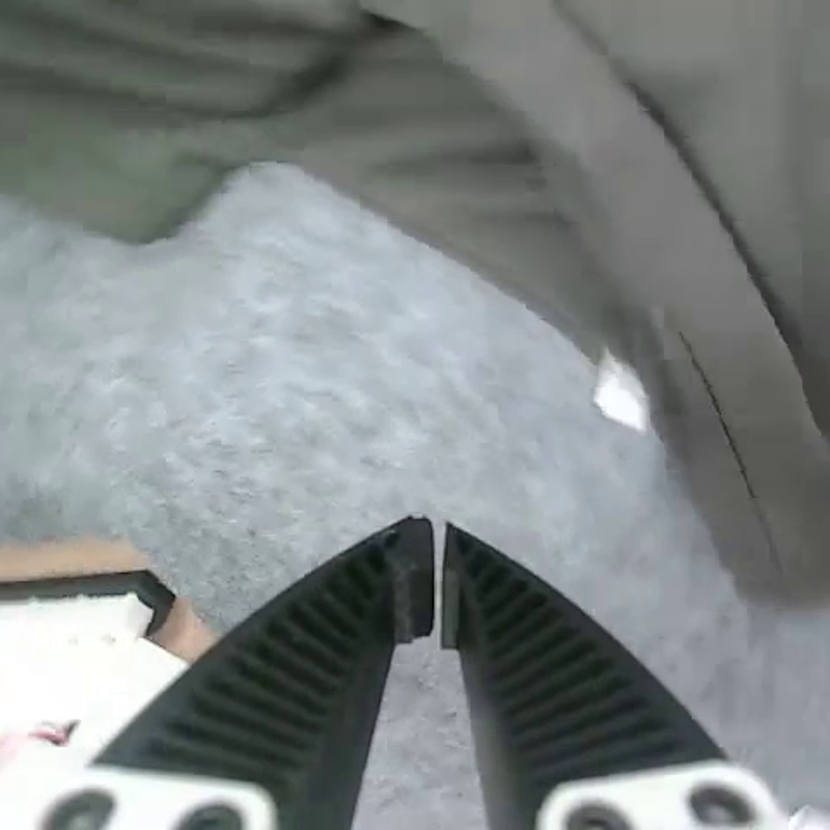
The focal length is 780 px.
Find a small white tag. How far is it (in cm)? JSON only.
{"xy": [618, 395], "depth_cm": 22.4}
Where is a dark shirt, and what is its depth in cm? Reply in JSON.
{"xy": [817, 208], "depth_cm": 20.3}
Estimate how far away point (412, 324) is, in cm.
21.4
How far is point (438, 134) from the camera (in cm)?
19.5
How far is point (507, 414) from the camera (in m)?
0.226
